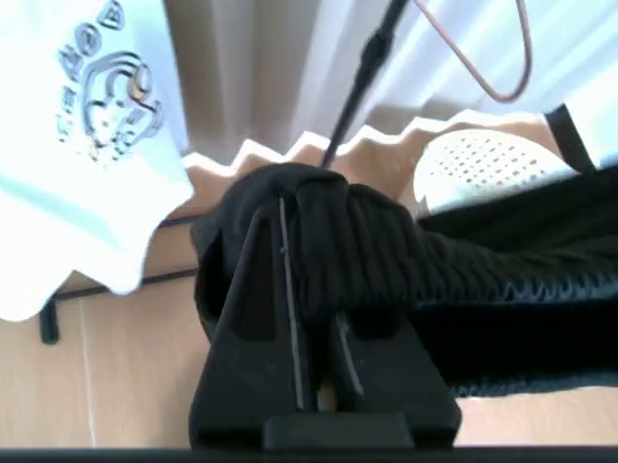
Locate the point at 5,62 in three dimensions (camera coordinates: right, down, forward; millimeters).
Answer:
(-259, -146, 336)

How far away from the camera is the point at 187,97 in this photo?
0.97m

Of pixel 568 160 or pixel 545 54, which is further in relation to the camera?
pixel 568 160

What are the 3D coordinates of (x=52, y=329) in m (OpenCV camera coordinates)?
(-0.711, 0.274, 1.103)

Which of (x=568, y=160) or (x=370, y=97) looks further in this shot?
(x=568, y=160)

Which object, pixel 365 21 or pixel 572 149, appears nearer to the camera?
pixel 365 21

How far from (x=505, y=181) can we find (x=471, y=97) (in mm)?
288

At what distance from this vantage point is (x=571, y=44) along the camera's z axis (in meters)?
1.19

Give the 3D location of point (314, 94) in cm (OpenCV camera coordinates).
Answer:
(1.3, -36.5, 113.3)

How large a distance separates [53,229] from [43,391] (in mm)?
899

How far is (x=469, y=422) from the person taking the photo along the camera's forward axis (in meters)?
1.25

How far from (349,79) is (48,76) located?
0.83 meters

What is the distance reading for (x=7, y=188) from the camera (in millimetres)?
355

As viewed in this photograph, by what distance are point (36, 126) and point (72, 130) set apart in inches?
3.05

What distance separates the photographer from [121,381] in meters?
1.12

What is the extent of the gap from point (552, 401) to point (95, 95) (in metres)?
1.46

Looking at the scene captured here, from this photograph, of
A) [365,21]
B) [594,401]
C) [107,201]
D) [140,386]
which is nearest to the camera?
[107,201]

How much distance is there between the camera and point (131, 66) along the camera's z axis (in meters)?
0.54

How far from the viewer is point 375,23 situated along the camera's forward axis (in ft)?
3.02

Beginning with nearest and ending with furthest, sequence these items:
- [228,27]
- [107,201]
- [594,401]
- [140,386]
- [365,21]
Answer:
1. [107,201]
2. [228,27]
3. [365,21]
4. [140,386]
5. [594,401]

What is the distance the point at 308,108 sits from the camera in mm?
1177

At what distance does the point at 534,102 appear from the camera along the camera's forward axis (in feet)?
4.96

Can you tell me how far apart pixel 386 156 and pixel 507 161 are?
380 mm
